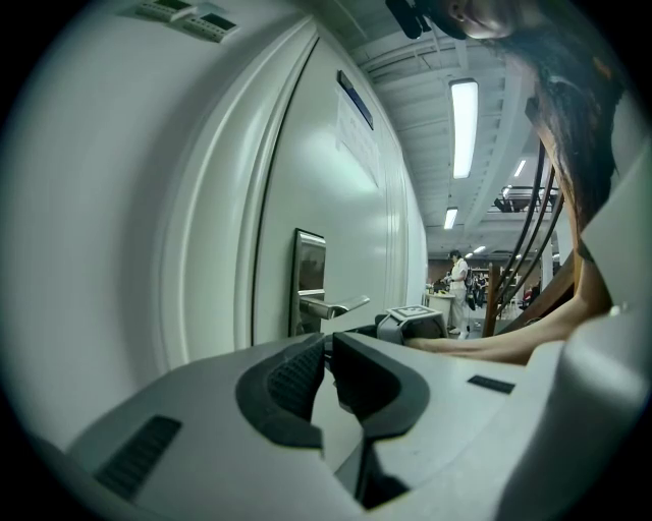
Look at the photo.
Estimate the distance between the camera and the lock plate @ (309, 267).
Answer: approx. 25.4 cm
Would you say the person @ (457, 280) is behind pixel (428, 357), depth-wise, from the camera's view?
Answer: yes
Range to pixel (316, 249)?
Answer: approx. 26.9 cm
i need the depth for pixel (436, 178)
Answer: approx. 187.9 cm
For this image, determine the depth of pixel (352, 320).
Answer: approx. 40.0 cm
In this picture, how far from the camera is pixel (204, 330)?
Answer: approx. 12.5 cm
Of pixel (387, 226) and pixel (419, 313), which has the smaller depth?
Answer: pixel (419, 313)
